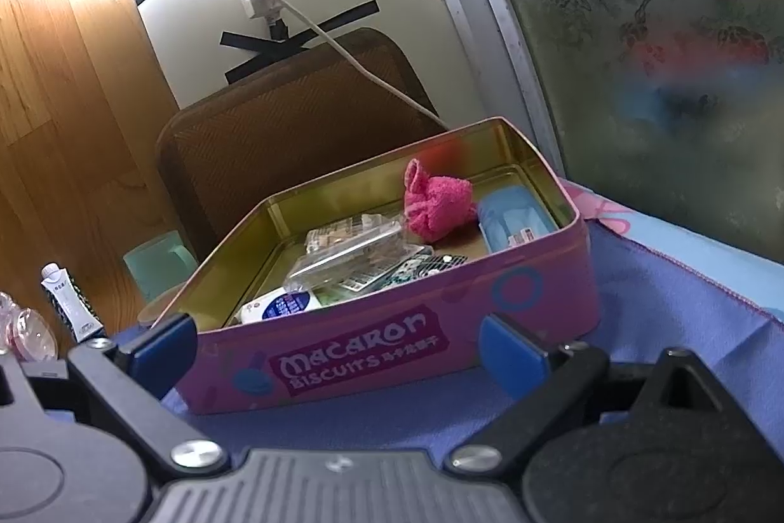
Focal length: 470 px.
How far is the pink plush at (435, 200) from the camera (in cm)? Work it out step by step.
Actual size ≈ 6.2 cm
Endpoints: (404, 200), (471, 200)
Size in the image = 471 - 404 = 67 px
Distance = focal length × actual size / size in the image = 470 × 6.2 / 67 = 43.5 cm
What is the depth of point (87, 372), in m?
0.075
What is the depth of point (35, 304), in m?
0.604
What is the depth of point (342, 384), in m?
0.269
